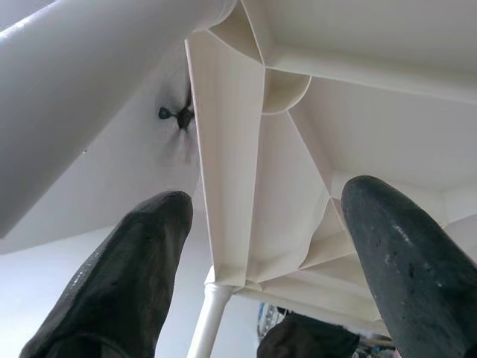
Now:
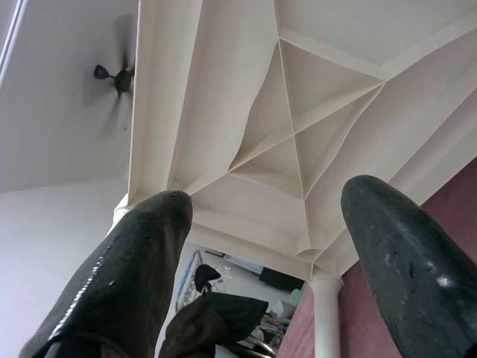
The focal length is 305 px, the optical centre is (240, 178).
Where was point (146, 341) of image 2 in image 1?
on the gripper
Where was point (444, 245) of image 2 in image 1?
on the gripper
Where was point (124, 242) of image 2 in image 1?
on the gripper
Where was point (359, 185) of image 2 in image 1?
on the gripper
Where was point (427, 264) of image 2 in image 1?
on the gripper
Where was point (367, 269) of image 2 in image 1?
on the gripper
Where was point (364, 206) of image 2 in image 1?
on the gripper
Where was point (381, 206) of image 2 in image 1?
on the gripper
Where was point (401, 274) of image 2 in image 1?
on the gripper
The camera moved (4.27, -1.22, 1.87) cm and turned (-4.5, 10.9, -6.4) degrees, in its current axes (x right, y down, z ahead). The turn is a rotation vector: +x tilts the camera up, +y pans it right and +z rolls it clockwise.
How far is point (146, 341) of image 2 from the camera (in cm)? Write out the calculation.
Match in image 1: it moves with the camera, so can't triangulate
Estimated depth ≈ 6.5 cm
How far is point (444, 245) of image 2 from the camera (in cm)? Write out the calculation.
Match in image 1: it moves with the camera, so can't triangulate
Estimated depth ≈ 6.2 cm
